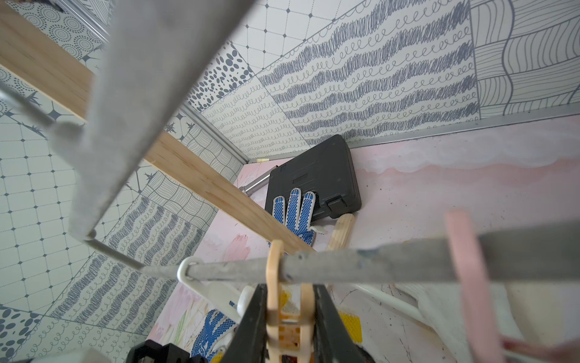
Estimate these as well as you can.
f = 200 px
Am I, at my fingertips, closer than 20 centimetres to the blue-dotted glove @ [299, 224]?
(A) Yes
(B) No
B
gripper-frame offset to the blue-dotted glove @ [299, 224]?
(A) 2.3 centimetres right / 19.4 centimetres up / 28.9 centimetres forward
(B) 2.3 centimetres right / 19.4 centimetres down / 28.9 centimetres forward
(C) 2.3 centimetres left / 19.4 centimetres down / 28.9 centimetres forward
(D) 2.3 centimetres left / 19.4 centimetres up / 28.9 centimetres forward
B
